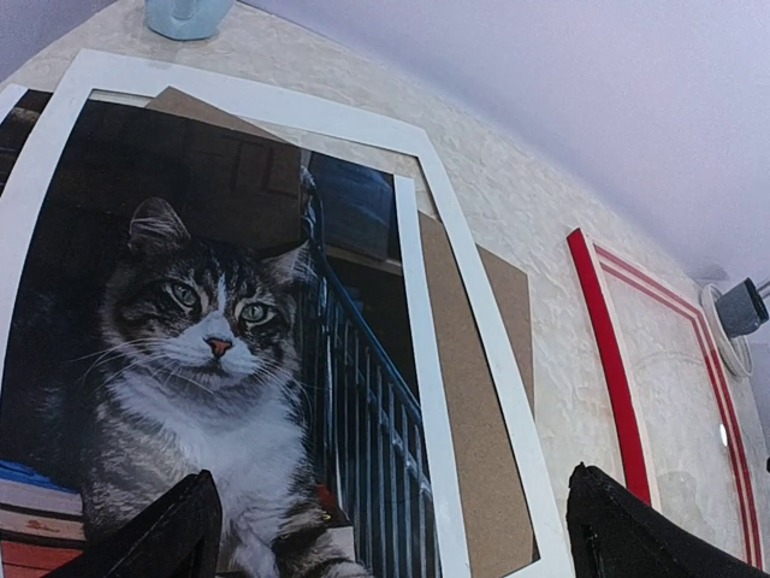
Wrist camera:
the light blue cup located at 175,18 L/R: Left.
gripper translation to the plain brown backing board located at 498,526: Right by 59mm, down by 111mm, forward by 58mm.
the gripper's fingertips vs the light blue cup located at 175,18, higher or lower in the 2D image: Lower.
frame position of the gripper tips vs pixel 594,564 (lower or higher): Higher.
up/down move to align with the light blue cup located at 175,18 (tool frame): Up by 163mm.
